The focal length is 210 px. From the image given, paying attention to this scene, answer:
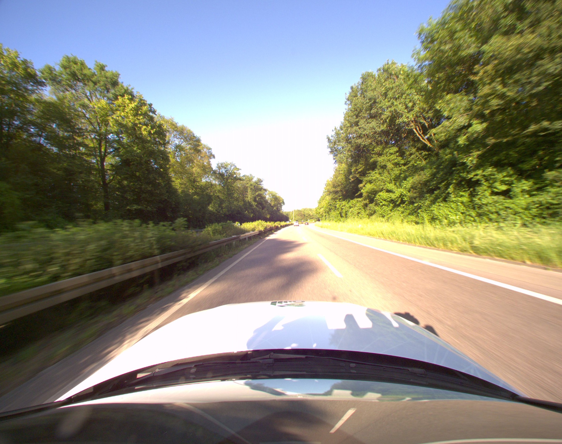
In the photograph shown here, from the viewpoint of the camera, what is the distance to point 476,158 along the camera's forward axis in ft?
42.0

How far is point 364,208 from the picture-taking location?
116 feet

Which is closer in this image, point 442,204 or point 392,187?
point 442,204

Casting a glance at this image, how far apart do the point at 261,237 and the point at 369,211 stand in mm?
19744

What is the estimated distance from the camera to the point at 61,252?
128 inches

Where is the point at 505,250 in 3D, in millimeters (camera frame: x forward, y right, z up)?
(7911, 8299, -1116)

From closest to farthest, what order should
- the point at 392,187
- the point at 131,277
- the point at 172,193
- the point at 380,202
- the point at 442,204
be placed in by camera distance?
the point at 131,277 < the point at 442,204 < the point at 392,187 < the point at 380,202 < the point at 172,193

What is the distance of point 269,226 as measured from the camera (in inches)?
1267

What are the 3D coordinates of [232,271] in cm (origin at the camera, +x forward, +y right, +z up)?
(658, -162, -157)

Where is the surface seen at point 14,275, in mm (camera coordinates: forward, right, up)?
(2651, -3414, -675)

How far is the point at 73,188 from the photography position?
29.6 metres

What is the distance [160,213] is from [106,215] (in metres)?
7.39

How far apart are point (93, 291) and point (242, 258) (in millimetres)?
5759

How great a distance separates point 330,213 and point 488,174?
55944mm

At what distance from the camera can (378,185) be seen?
2718cm

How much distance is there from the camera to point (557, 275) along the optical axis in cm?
570

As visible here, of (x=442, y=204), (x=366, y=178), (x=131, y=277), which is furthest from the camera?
(x=366, y=178)

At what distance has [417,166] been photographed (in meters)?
22.5

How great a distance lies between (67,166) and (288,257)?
28.0 m

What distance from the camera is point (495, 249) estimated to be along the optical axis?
835cm

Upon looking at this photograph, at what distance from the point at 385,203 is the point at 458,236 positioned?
1665 cm

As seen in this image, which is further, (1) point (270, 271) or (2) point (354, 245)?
(2) point (354, 245)

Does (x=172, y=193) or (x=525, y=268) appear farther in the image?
(x=172, y=193)
